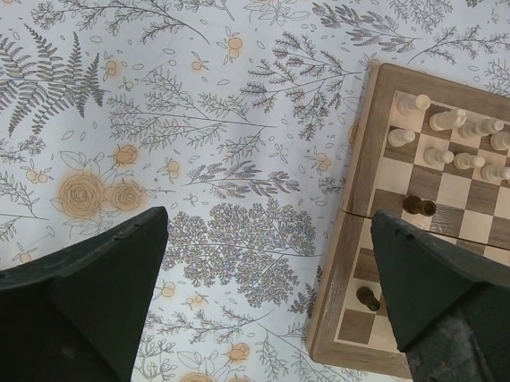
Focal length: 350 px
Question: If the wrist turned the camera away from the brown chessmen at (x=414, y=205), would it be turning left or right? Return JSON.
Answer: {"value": "left"}

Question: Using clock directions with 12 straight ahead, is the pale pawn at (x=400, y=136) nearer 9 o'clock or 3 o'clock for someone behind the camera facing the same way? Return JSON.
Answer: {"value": "3 o'clock"}

